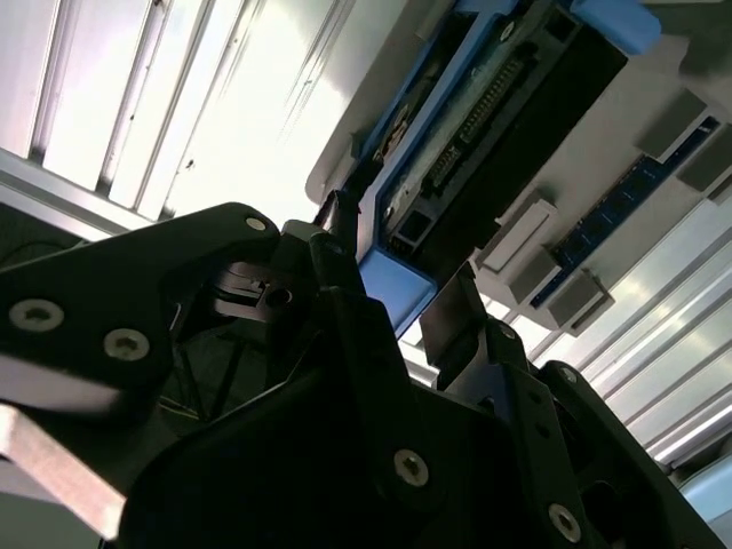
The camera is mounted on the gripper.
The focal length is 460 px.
(1) Estimate the depth separation of the spot at (45, 86) relative to the spot at (302, 478). Tell me briefly.
Solution: by 182 mm
(2) Compare the depth of the spot at (444, 98) and the spot at (569, 427). Which is farther? Answer in a sentence.
Solution: It would be the spot at (444, 98).
(3) Tell me how far into the scene the spot at (594, 106) sits, measured from the camera. Answer in a sentence.
Solution: I'd estimate 243 mm.
(4) what is distance between the spot at (594, 106) and the spot at (444, 98)
Tell me briefly.
Solution: Close to 156 mm.
(5) What's the distance between the spot at (402, 404) and the spot at (45, 86)? Tell me briefly.
Solution: Estimated: 280 mm.
(6) Tell me how far into the scene the spot at (466, 166) sits, measured from the camera. Tell me briefly.
Solution: Depth: 111 mm.
(7) Depth to the spot at (402, 404), please. Answer in a sentence.
Solution: Its depth is about 72 mm.
(8) How far are the spot at (302, 478) and the spot at (466, 166) from each other? Tell me briefly.
Solution: About 80 mm, straight-line.
